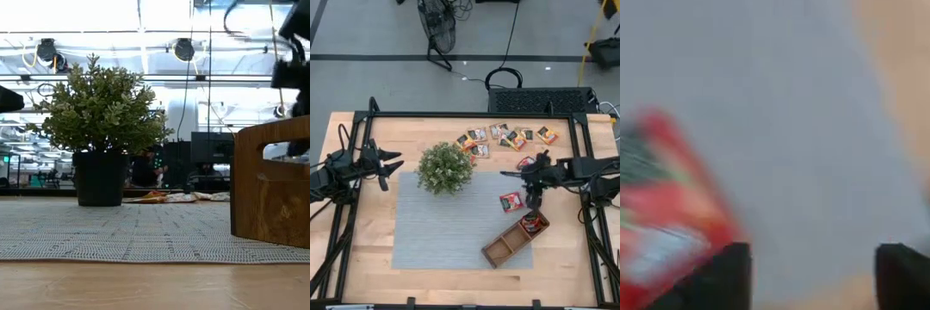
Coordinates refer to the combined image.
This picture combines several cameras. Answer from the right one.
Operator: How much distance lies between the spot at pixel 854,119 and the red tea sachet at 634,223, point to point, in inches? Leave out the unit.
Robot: 4.4
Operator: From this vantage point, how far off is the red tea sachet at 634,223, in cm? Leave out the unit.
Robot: 17.3
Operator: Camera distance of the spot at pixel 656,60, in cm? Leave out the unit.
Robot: 19.6
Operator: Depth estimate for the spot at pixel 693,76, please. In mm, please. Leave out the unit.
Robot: 196
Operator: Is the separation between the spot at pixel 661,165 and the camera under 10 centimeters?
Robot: No.
